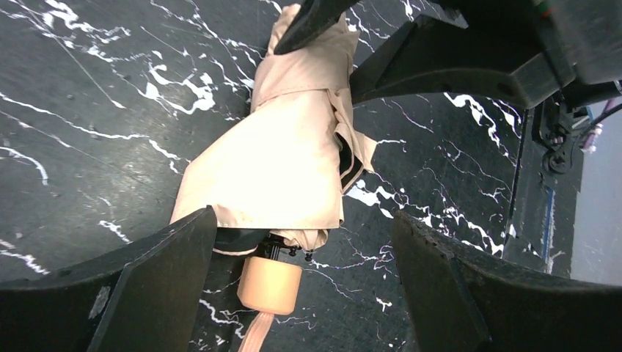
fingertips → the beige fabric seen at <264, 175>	1 in
